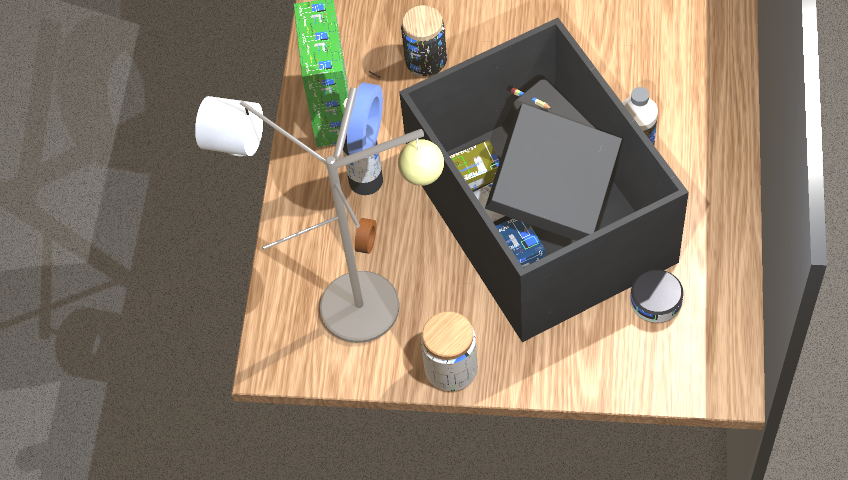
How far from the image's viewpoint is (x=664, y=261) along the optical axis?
2708 mm

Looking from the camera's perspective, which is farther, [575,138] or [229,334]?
[229,334]

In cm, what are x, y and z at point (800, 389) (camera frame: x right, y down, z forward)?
(75.2, 29.8, 328.0)

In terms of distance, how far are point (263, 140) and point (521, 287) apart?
1.289m

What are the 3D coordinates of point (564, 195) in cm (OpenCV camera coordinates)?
(22.2, -7.0, 259.6)

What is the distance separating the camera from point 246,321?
273.4 cm

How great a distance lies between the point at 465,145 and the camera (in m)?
2.883

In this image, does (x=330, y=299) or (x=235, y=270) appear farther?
(x=235, y=270)

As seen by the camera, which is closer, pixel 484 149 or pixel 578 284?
pixel 578 284

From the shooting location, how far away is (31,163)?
12.068ft

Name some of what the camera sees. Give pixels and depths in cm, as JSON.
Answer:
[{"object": "box", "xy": [553, 173], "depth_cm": 260.0}]

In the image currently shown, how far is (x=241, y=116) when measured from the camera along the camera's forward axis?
2.387 meters

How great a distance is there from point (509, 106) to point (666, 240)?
0.399 meters

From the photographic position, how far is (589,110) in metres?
2.775

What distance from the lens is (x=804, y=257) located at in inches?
86.84

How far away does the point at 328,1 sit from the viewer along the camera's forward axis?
280.1 cm

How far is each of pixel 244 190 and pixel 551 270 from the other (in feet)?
4.060

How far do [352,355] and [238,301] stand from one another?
2.703 ft
